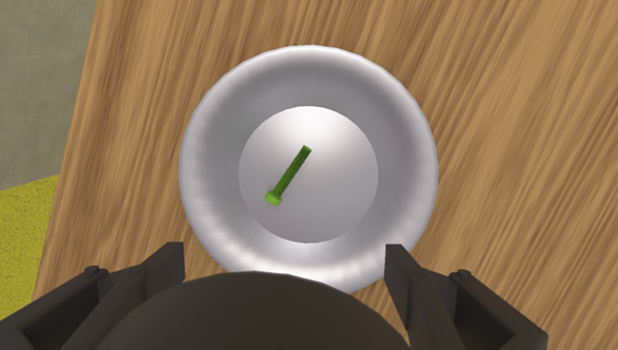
In the robot's wrist image, does the tool tip move up or down to aim at the bolt at column 287, row 177?
=> up
Does the end effector need a leftward or rightward shift to align with the plate at column 336, row 186?
=> right
What left/right and up/down correction puts point column 399, row 182 dead ahead of the jaws in inches? No need to be exact. Digits only. Count right and up as positive.
=> (+3, +0)
What move in the gripper's own frame would carry the fingertips to point column 304, row 169 in inches? No need to be exact. Digits only. Count right and up and forward as positive.
=> (+0, +1, +5)
How far apart are the jaw tips and point column 179, row 206 in inches? No need to be exact. Digits only.
=> 6
